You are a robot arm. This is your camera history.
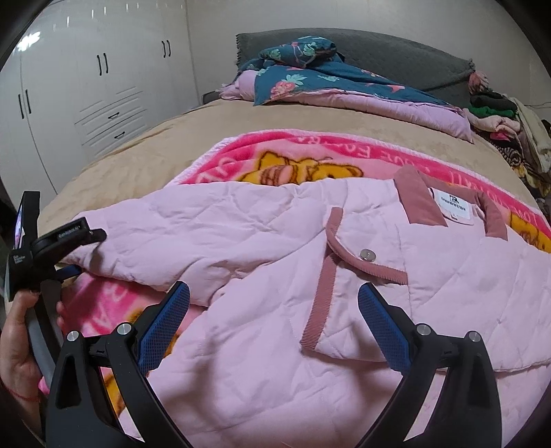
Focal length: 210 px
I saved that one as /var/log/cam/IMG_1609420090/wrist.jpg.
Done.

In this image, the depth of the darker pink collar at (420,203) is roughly 23.1 cm.
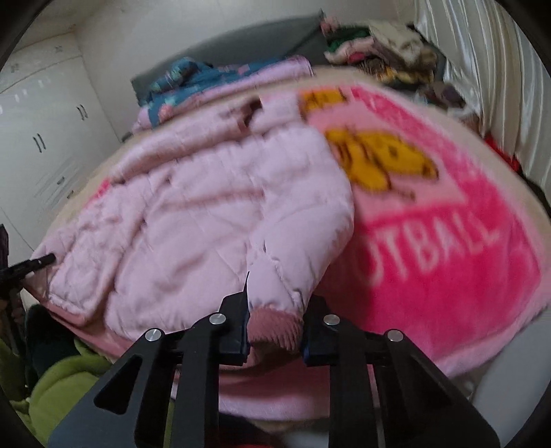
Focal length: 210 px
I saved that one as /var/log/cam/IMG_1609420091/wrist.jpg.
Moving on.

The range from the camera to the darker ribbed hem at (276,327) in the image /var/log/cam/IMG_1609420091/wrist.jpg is 7.5 cm.
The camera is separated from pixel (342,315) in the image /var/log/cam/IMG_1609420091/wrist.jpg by 14.1 cm.
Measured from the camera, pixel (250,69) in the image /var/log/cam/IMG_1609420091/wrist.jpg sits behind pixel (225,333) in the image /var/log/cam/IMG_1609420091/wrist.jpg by 107.6 cm.
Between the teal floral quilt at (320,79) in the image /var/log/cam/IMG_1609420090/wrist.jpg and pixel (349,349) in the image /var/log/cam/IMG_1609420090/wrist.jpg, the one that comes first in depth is pixel (349,349) in the image /var/log/cam/IMG_1609420090/wrist.jpg.
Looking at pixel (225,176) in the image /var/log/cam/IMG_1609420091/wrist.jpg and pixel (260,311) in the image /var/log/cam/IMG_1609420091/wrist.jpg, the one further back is pixel (225,176) in the image /var/log/cam/IMG_1609420091/wrist.jpg.
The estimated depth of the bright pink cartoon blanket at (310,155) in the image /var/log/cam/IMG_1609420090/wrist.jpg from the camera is 41.3 cm.
